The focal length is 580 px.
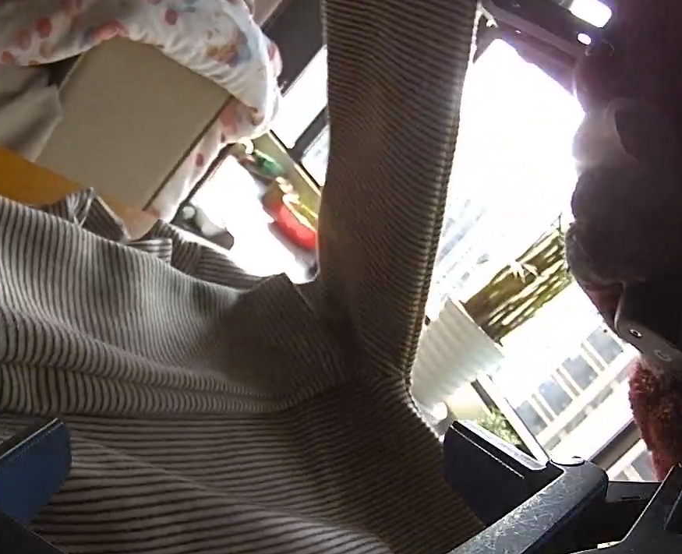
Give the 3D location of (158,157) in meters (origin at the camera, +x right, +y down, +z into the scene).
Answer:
(-0.284, -0.191, 0.878)

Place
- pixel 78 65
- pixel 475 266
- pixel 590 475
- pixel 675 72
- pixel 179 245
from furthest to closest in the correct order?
1. pixel 475 266
2. pixel 78 65
3. pixel 179 245
4. pixel 675 72
5. pixel 590 475

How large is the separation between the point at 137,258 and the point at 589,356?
2194mm

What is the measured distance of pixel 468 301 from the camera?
2.17 m

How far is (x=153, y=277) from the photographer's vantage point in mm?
299

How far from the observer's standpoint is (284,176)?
3.61 m

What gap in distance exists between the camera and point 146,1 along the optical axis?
680mm

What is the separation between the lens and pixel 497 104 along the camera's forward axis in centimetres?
285.9

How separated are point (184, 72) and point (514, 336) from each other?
164.9cm

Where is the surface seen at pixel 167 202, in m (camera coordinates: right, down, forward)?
(-0.294, -0.130, 0.968)

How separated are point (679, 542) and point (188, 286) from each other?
290 millimetres

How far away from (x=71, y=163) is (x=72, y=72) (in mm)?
145

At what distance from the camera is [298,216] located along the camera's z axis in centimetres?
299.7

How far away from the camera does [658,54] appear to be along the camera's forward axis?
168 millimetres

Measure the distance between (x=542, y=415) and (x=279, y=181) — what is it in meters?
1.96

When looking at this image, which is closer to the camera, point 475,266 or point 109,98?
point 109,98

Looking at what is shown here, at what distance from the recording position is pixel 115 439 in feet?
0.70

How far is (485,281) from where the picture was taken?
7.134 ft

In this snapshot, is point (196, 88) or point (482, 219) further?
point (482, 219)

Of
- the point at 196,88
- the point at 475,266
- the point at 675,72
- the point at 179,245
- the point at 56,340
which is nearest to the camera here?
the point at 675,72

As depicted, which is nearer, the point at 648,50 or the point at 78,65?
the point at 648,50

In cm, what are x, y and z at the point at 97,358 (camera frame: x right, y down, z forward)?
(-9.4, 3.2, 21.3)

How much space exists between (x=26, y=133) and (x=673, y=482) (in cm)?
84.4
